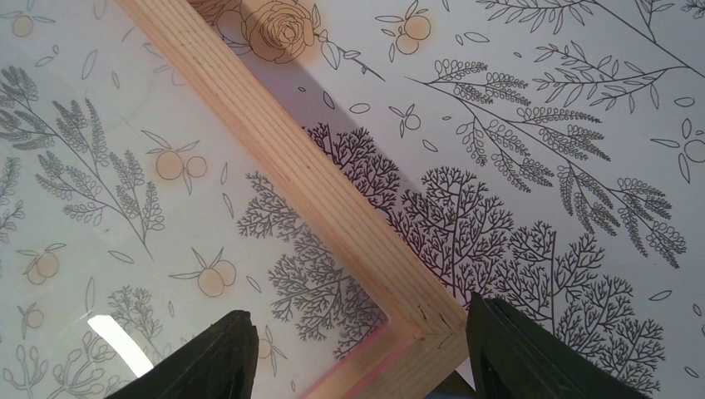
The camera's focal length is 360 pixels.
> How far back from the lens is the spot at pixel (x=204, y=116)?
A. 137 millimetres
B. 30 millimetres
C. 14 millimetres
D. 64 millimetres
A.
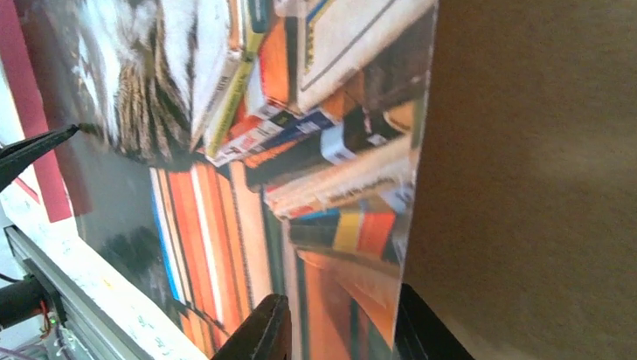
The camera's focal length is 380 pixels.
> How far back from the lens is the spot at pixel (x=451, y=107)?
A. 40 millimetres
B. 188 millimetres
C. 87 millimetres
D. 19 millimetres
C.
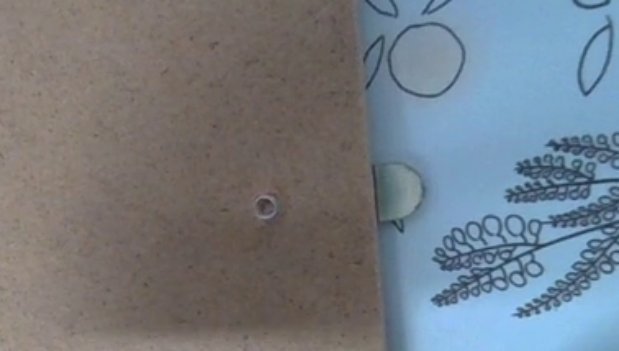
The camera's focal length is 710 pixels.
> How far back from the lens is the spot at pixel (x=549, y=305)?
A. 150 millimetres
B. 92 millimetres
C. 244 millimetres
B.
